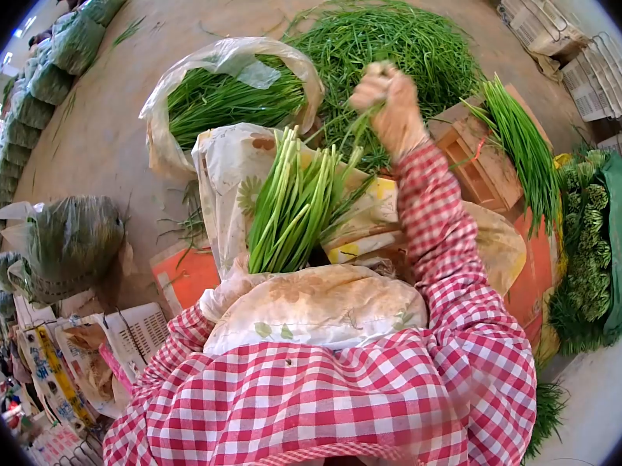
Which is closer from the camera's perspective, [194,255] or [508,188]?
[508,188]

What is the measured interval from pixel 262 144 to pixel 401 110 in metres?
0.235

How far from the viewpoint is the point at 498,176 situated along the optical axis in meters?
0.449

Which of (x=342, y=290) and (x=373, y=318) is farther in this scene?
(x=342, y=290)

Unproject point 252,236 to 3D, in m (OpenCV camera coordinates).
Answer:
(-0.074, 0.004, 0.297)

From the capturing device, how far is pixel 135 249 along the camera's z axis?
86.3 centimetres

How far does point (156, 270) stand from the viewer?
84.3 cm

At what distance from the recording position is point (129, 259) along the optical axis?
85.0 centimetres

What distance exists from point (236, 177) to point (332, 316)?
0.849 feet

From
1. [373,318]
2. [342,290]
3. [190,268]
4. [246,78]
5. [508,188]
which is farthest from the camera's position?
[190,268]

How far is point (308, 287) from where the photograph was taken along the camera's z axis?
0.228m

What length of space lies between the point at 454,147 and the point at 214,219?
0.649 meters

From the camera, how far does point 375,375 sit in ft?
0.393

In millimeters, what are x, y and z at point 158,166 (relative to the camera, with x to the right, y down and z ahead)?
(-470, -204, 603)

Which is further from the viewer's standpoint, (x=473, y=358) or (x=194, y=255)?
(x=194, y=255)

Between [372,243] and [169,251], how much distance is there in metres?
0.833

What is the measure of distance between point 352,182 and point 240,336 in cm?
39.4

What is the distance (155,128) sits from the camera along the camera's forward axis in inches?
22.23

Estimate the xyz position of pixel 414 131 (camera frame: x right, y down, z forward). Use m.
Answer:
(0.123, -0.121, 0.247)

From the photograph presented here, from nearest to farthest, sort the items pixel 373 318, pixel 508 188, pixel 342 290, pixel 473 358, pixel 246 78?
pixel 473 358
pixel 373 318
pixel 342 290
pixel 508 188
pixel 246 78

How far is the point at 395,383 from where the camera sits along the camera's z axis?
10.6 centimetres

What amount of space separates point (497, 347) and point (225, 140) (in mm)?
439

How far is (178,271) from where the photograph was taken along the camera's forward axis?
0.828m
